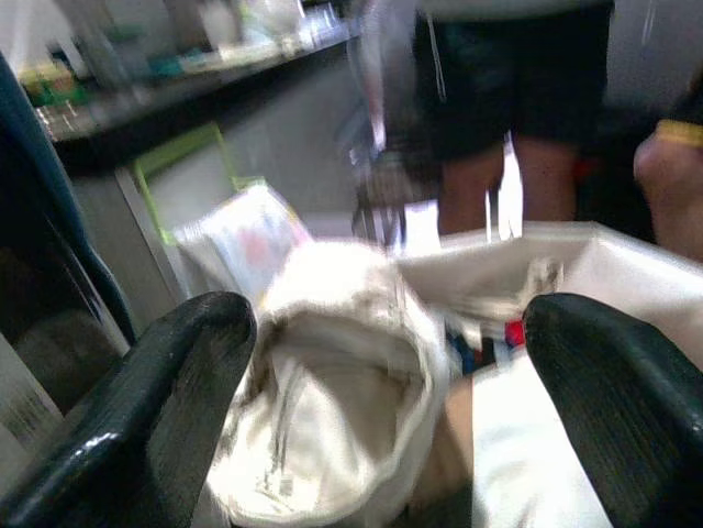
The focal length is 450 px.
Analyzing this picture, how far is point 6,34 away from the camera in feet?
2.737

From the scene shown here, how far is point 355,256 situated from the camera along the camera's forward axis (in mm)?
376

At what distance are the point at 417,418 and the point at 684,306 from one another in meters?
0.336

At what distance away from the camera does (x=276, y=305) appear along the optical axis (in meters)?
0.280

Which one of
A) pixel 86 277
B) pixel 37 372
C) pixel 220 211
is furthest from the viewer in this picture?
pixel 220 211

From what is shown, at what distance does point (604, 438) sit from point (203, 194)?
567 mm

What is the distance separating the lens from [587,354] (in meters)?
0.080

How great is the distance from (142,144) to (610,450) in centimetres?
50.9

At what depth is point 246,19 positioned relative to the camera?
1219 millimetres

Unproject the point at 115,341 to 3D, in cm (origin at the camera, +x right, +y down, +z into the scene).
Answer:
(-8.0, 2.6, 14.6)

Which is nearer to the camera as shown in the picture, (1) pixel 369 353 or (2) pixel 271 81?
(1) pixel 369 353

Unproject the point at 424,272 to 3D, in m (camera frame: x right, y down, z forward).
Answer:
(0.070, 0.010, 0.486)

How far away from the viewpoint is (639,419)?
65 mm

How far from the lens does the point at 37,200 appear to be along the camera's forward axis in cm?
12.3

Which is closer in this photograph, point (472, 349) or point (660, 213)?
point (472, 349)

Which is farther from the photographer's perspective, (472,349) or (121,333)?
(472,349)

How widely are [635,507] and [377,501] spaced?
193 mm

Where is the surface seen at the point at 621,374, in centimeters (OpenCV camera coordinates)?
(4.1, 1.7, 7.0)

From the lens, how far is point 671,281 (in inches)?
16.21

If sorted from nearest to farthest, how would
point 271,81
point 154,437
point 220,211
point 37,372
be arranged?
point 154,437, point 37,372, point 220,211, point 271,81

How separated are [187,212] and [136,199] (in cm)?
8.0

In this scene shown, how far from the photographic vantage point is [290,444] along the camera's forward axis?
26.2 centimetres

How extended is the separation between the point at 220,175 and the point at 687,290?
1.792 feet
